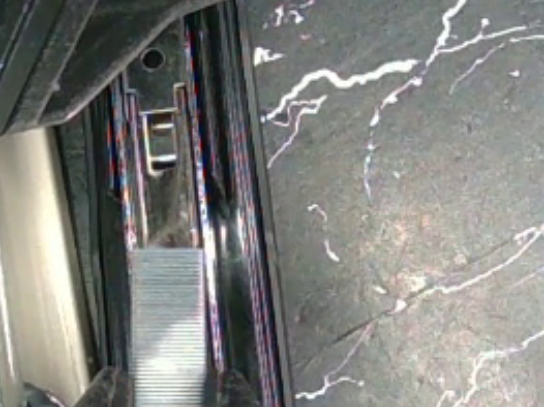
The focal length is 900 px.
[request] The surface at (x=334, y=166) is how far from the camera, in inches? Format: JSON
[reply] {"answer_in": 7.7}
[request] Give me the depth of the surface at (x=158, y=174). (Unit: inches) Format: JSON
[reply] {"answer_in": 6.7}
[request] Who's closer to the camera, the surface at (x=197, y=372) or the surface at (x=482, y=374)? Format: JSON
[reply] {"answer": "surface at (x=197, y=372)"}
[request] Out of the surface at (x=170, y=240) and the surface at (x=462, y=75), which one is the farther away? Format: JSON
[reply] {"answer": "surface at (x=462, y=75)"}
[request] is the surface at (x=429, y=265) further away than 4 inches from cam
Format: JSON
[reply] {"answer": true}
